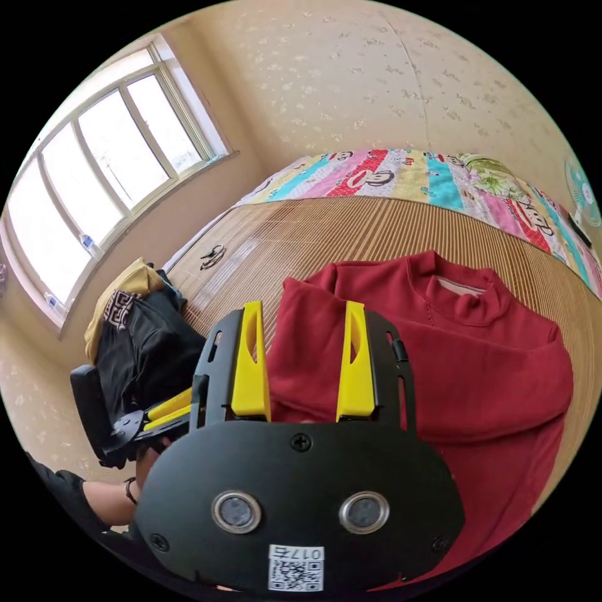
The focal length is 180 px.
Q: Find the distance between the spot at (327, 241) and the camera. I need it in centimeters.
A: 40.1cm
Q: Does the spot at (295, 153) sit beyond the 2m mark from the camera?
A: no
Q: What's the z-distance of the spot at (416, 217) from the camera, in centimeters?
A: 36.0cm
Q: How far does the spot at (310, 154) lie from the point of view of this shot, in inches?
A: 42.6in
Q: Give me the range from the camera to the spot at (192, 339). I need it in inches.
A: 9.5in
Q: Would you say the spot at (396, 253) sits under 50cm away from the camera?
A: yes
